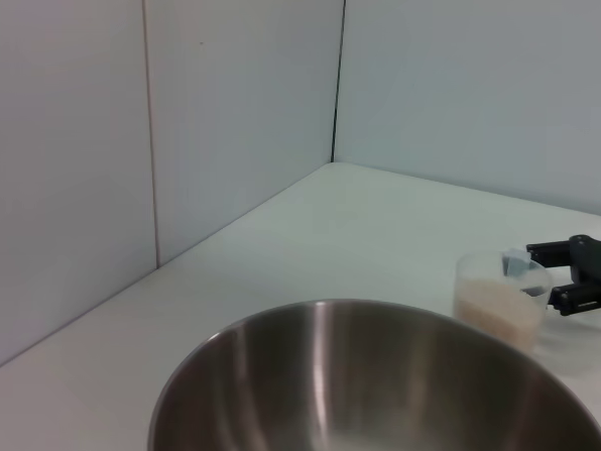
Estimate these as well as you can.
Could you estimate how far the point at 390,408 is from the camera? 40.1 cm
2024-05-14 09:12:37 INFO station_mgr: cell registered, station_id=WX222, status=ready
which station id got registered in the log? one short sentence The station id is WX222.
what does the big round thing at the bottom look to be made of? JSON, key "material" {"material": "metal"}
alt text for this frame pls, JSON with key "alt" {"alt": "A large shiny bowl in the foreground and a small clear cup by a black object on a white surface with pale walls"}
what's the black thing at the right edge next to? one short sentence It's right next to the small see-through cup.
